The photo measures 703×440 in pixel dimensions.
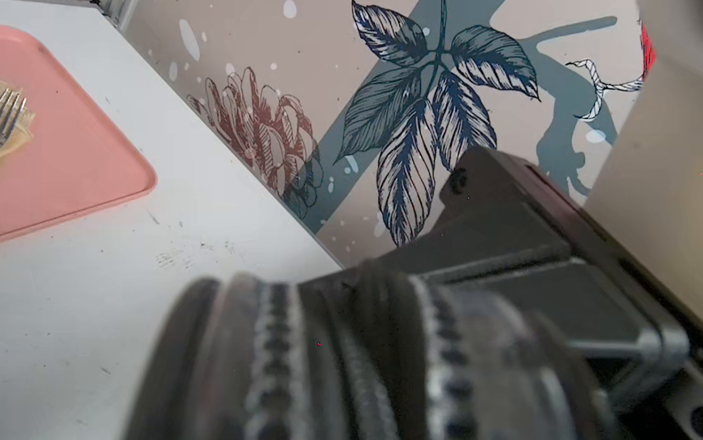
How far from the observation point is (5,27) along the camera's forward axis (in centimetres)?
55.3

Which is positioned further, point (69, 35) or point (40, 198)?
point (69, 35)

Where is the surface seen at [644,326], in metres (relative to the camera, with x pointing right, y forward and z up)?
(0.055, 0.094, -0.019)

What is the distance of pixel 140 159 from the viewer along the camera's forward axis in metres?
0.57

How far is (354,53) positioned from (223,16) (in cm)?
23.5

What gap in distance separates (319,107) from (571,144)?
0.36 metres

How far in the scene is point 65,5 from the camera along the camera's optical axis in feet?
2.30

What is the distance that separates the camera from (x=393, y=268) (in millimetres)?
95

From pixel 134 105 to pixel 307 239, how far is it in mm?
298

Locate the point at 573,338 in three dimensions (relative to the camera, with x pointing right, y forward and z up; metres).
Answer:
(0.040, 0.089, -0.020)

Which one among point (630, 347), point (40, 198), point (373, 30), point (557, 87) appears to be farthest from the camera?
point (373, 30)

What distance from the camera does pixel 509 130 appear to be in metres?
0.66

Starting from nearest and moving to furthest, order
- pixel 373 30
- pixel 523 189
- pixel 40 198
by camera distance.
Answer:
pixel 523 189 < pixel 40 198 < pixel 373 30

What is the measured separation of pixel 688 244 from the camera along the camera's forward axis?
0.343 ft

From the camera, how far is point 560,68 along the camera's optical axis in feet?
2.02

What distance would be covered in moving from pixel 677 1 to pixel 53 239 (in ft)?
1.59

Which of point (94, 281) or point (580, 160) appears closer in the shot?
point (94, 281)

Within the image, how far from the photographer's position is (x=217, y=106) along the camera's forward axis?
819 millimetres

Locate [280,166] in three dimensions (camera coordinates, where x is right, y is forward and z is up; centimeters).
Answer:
(-12.1, 80.4, 8.4)

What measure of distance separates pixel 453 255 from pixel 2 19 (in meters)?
0.71

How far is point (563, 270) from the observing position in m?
0.10

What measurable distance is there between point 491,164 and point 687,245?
0.05 meters

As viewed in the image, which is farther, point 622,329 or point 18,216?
point 18,216
